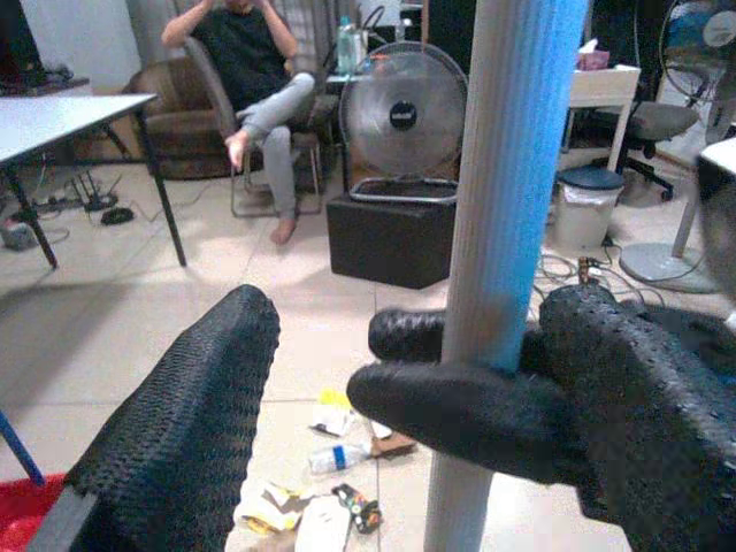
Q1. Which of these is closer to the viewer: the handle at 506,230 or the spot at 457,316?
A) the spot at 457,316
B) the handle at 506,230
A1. B

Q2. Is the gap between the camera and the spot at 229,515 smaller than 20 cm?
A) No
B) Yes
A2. B

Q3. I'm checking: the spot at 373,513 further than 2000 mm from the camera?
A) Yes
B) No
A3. B

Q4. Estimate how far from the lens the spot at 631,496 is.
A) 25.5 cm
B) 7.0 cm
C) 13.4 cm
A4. B

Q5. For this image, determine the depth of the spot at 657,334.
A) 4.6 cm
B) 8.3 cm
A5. B

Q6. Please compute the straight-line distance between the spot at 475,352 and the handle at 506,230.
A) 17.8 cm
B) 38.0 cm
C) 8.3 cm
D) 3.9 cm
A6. D

